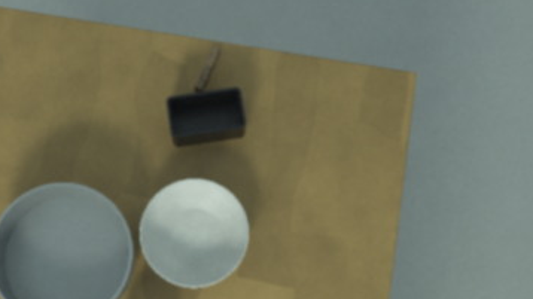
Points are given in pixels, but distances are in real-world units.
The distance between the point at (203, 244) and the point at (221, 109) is 15 cm.
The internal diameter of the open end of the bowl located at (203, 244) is 11 cm.
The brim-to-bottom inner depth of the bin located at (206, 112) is 4 cm.
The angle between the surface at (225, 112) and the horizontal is 0 deg.
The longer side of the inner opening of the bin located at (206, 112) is 8 cm.
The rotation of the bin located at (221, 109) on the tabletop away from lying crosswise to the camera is 9 deg.
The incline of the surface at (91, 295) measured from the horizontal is 0 deg.
